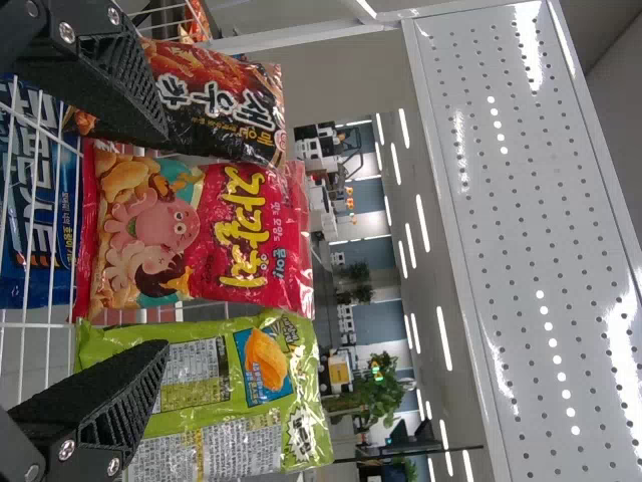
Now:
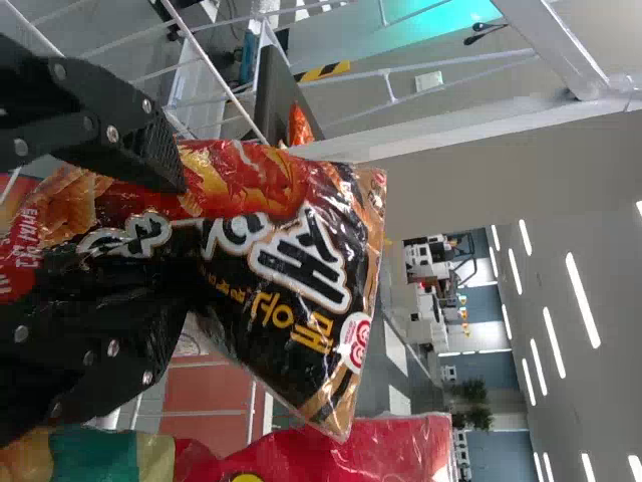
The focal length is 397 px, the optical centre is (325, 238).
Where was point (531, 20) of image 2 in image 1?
out of view
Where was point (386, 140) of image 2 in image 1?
[269, 39]
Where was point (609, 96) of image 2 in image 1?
[370, 23]
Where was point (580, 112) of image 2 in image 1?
[360, 30]
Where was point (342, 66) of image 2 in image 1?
out of view
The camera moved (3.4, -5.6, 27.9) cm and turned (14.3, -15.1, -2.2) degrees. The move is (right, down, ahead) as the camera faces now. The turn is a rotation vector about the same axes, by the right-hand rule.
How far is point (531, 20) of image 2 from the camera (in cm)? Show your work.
Match in image 1: out of view, so can't triangulate
Depth ≈ 18.6 cm
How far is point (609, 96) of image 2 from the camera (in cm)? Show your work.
Match in image 1: (370, 23)
Lens distortion: small
Corrected for the turn = (370, 23) rotated by (-14.3, 15.1, 2.2) degrees = (479, 133)
Parallax in x = 479 - 609 = -130 px
Pixels from centre = 479 - 325 = 154 px
Depth = (focal length × move right - pixels from centre × move ahead) / parallax = (397 × 3.4 - 154 × 27.9) / (-130) = (1349.8 - 4296.6) / (-130) = -2946.8 / (-130) = 22.7 cm
